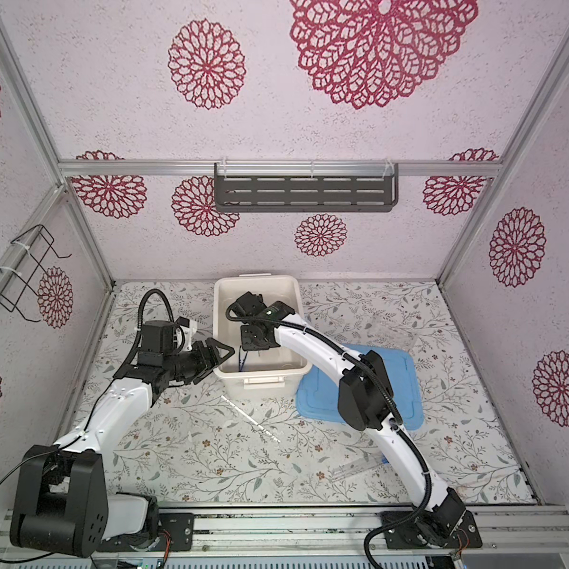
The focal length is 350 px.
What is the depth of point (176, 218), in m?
1.087
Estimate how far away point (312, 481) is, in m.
0.825
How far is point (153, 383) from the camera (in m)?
0.620
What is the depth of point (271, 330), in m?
0.728
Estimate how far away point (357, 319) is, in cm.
114.0
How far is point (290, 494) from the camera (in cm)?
80.7
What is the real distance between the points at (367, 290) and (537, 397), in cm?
55.5
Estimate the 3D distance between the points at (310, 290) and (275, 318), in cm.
52.3
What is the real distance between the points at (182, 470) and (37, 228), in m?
0.673
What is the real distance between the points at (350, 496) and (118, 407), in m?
0.567
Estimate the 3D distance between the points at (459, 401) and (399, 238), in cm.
53.5
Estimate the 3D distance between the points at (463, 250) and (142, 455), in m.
1.139
